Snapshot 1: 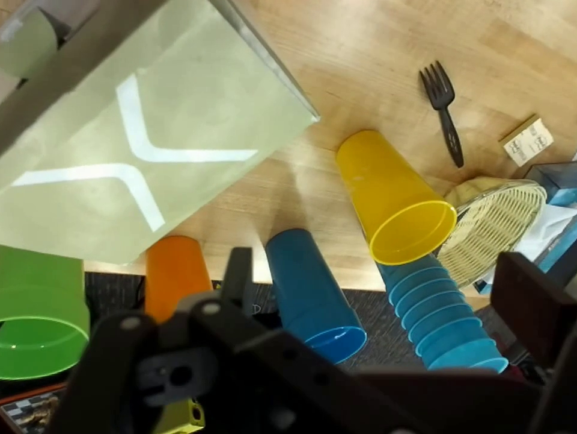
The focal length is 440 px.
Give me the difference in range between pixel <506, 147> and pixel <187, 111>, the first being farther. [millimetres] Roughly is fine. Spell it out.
three hundred sixty-two millimetres
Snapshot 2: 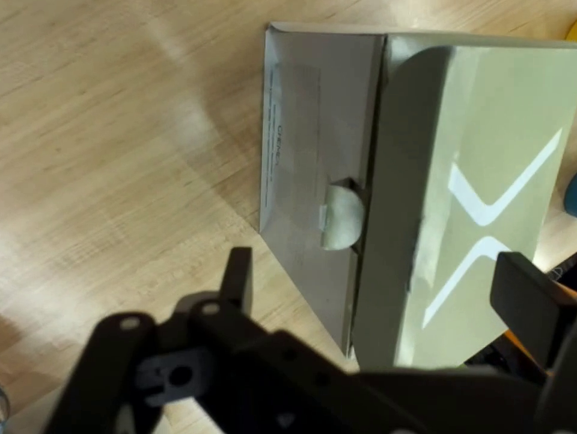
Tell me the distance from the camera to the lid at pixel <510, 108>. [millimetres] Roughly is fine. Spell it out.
one hundred seventy-six millimetres
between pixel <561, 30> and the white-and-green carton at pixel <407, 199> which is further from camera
pixel <561, 30>
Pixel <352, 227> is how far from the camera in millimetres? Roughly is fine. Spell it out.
one hundred ninety-four millimetres
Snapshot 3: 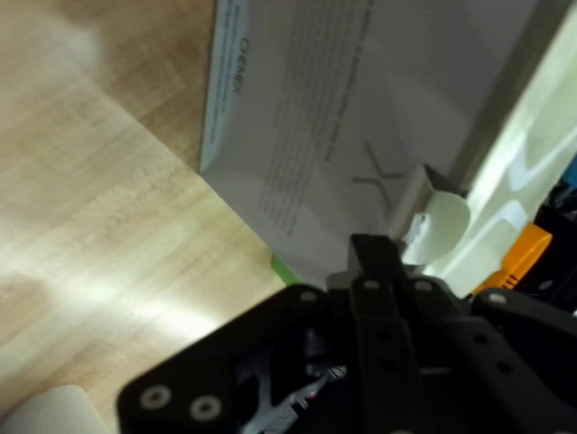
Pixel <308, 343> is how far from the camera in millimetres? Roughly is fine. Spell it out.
one hundred seventeen millimetres
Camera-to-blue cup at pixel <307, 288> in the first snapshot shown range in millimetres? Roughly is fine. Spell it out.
four hundred ninety millimetres
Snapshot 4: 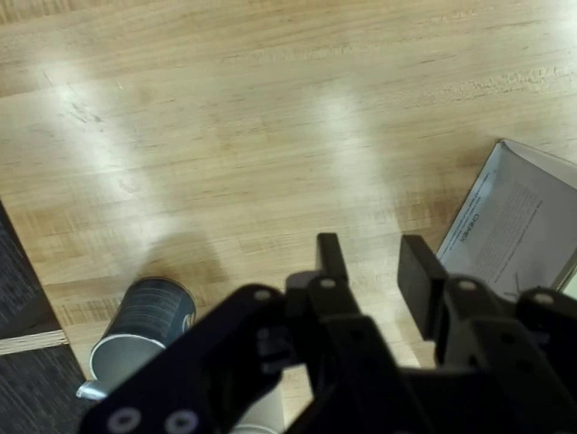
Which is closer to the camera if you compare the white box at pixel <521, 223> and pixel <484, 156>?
the white box at pixel <521, 223>
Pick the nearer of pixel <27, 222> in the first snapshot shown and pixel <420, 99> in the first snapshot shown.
pixel <27, 222> in the first snapshot shown
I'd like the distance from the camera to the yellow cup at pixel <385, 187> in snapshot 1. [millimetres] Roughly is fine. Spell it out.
four hundred six millimetres
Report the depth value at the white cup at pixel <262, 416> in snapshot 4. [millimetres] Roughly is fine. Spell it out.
four hundred twenty-two millimetres
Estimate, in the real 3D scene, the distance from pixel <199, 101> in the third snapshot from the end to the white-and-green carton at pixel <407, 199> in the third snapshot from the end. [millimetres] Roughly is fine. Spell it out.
one hundred eighty-seven millimetres
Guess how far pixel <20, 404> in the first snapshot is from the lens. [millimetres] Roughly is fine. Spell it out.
one thousand five hundred six millimetres
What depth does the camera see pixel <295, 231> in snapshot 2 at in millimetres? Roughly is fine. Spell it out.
two hundred seventy-seven millimetres
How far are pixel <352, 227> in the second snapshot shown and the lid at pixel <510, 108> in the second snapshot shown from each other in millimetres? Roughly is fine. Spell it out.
eighty millimetres
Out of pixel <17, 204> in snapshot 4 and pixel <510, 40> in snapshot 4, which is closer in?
pixel <510, 40> in snapshot 4
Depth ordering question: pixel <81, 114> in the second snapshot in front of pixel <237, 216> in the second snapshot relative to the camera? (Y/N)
Y
